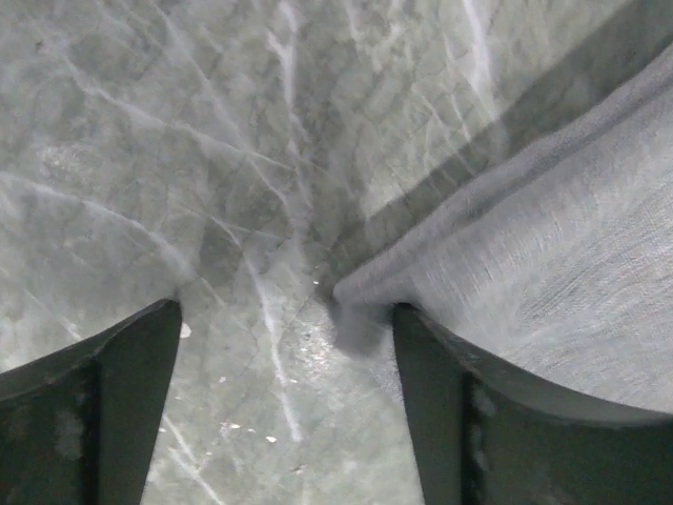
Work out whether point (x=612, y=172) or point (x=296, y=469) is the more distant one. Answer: Point (x=296, y=469) is deeper.
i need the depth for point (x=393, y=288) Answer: Depth: 15.1 cm.
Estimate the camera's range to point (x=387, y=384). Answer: Point (x=387, y=384) sits about 17.6 cm away.
